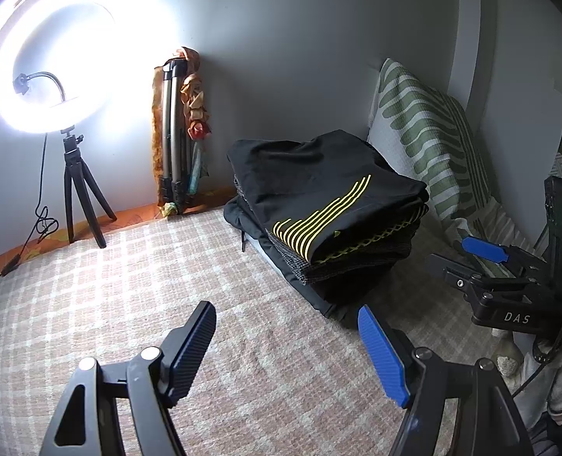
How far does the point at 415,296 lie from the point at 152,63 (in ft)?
2.00

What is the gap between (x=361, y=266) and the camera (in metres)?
0.26

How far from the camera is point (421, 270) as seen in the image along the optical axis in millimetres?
381

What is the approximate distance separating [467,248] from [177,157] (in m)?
0.45

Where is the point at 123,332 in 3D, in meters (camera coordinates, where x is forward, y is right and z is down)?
(0.224, -0.194, 0.124)

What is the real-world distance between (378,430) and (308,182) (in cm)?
33.0

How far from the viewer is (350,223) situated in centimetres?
23.6

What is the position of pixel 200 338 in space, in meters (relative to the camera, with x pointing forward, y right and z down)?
(0.086, -0.033, 0.045)

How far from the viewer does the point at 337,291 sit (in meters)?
0.27

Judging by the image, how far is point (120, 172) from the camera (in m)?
0.39

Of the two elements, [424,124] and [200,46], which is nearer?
[200,46]

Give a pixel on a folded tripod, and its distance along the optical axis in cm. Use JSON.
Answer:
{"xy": [174, 136], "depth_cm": 36.4}

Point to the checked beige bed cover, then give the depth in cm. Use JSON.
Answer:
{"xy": [170, 291], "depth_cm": 29.1}

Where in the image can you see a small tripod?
[80,182]

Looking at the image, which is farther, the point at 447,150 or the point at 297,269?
the point at 447,150

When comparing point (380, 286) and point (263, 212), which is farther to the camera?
point (380, 286)

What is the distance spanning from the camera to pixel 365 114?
0.62m

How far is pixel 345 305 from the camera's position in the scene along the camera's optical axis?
26.6 cm

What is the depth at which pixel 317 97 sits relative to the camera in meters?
0.53

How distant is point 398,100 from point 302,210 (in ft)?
1.68
